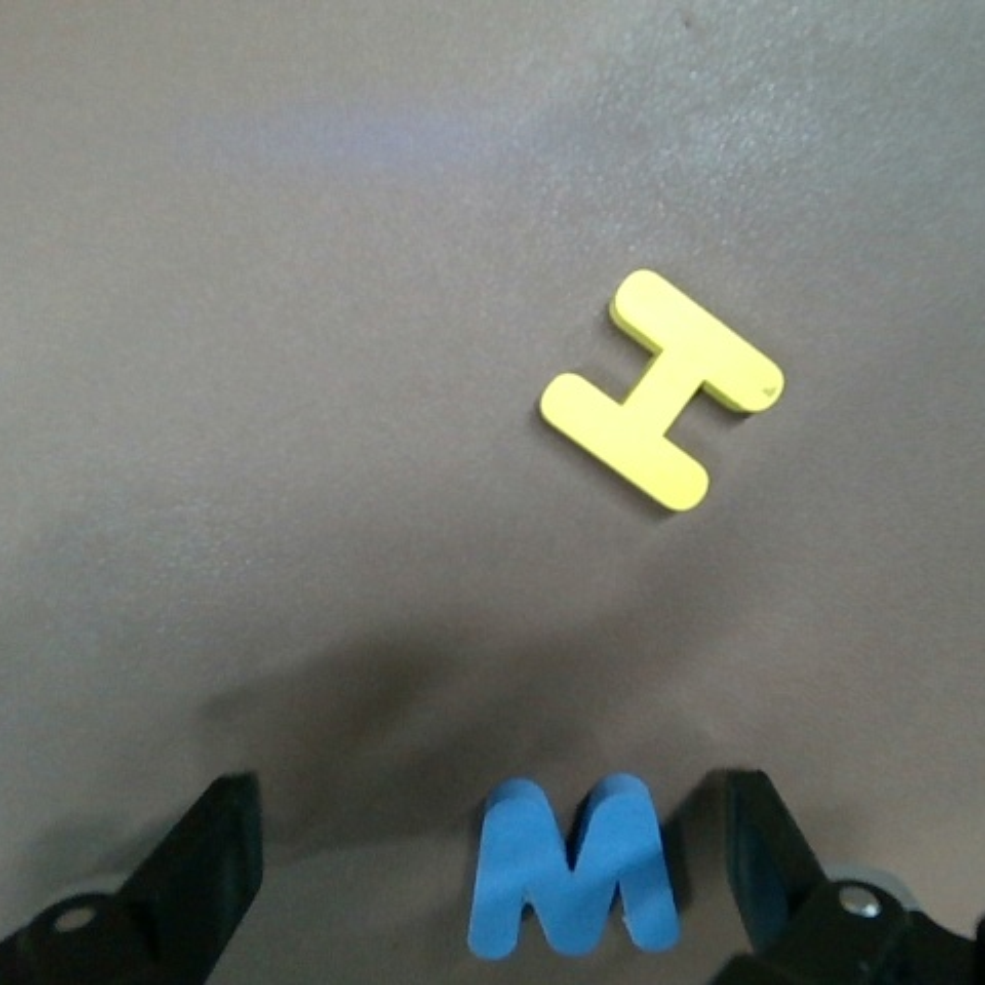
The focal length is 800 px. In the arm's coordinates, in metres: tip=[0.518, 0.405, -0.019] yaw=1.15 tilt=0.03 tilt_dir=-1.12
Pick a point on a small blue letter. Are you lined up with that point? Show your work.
Small blue letter: at (526, 871)
Going straight down, the gripper lands at: (494, 784)
Error right in the picture ≈ 0.007 m
Error up in the picture ≈ -0.003 m
Picture right, in the arm's axes = (cos(yaw), sin(yaw)) = (cos(1.15), sin(1.15)) = (0.408, 0.913)
Picture up, in the arm's axes = (-sin(yaw), cos(yaw)) = (-0.913, 0.408)
Move = error right * picture right + error up * picture up = 0.007 * (0.408, 0.913) + (-0.003) * (-0.913, 0.408) = (0.006, 0.005) m
New position = tip + move = (0.518, 0.405) + (0.006, 0.005) = (0.524, 0.410) m
Distance to move = sqrt(0.006^2 + 0.005^2) = 0.008 m
Lined up (within 0.02 m)? 0.008 < 0.02, so yes
